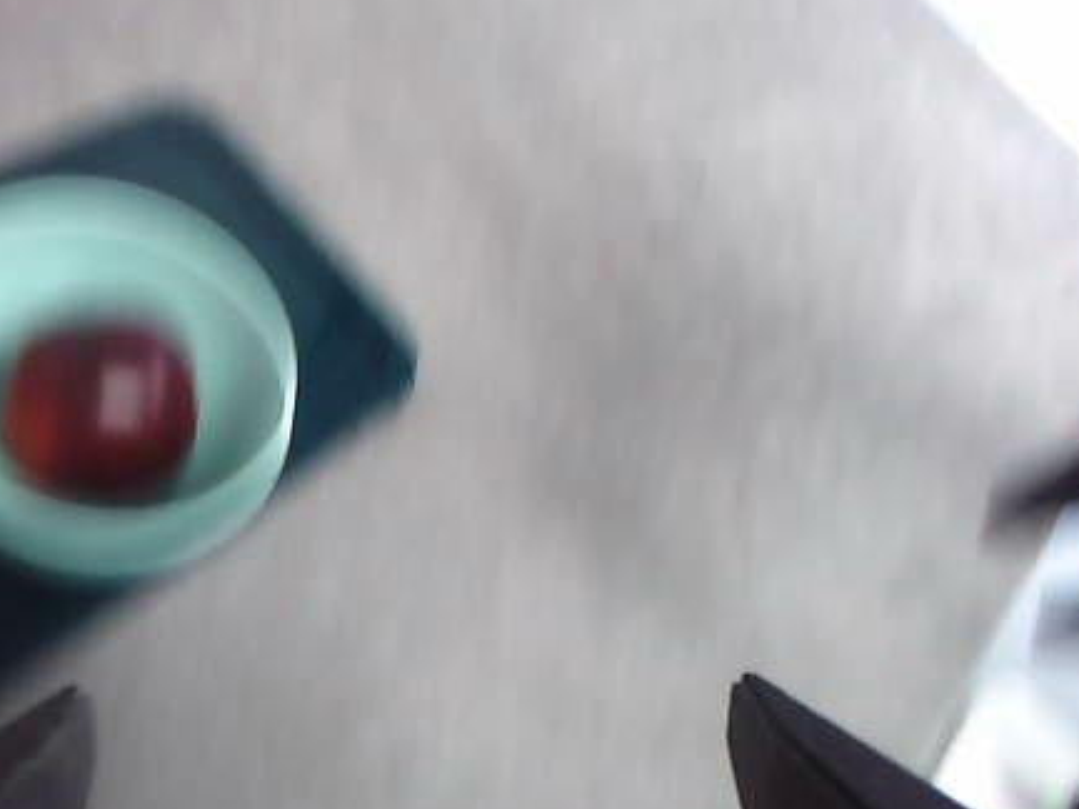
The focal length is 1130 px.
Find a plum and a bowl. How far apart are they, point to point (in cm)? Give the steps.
Plum: pixel (98, 413), depth: about 35.4 cm
Bowl: pixel (233, 455), depth: about 37.8 cm
Gap across the image: about 4.0 cm
Depth gap = 37.8 - 35.4 = 2.4 cm
Distance = sqrt(gap across the image^2 + depth gap^2) = sqrt(4.0^2 + 2.4^2) = 4.7 cm
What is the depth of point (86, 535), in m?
0.33
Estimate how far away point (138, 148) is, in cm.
46.9
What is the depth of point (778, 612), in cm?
48.3
